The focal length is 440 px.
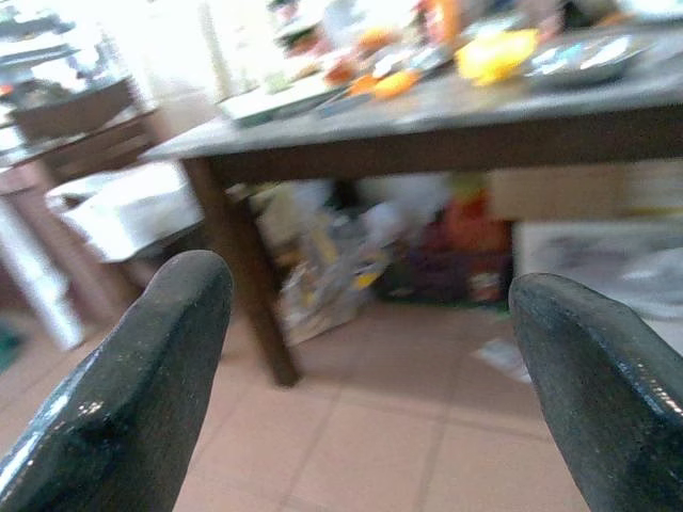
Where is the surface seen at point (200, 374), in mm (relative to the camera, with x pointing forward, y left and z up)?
(80, 27, -22)

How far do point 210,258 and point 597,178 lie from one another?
1.111 m

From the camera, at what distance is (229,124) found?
90.9 cm

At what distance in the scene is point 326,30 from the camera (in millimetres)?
1218

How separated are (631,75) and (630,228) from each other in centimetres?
55.4

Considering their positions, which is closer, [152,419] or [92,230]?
[152,419]

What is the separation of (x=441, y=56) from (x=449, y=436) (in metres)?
0.811

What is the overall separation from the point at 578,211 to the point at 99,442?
117.3cm

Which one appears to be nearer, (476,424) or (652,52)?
(652,52)

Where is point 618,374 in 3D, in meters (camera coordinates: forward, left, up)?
(0.065, -0.042, -0.018)

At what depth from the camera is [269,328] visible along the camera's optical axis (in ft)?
3.595

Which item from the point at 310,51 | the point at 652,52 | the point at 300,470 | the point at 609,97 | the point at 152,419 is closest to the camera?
the point at 152,419

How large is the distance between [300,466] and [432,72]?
910mm

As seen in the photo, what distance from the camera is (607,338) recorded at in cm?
7.0

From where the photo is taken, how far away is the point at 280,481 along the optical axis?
3.171 feet

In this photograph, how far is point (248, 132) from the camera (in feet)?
2.661

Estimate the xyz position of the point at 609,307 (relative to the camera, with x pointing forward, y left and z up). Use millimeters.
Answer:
(77, -48, -10)

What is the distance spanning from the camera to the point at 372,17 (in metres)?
1.212

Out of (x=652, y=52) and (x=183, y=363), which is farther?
(x=652, y=52)

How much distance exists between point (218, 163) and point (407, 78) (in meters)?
0.397

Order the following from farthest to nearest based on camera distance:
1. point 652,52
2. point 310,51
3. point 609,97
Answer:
point 310,51 > point 652,52 > point 609,97

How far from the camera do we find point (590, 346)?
0.072m

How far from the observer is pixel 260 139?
29.75 inches
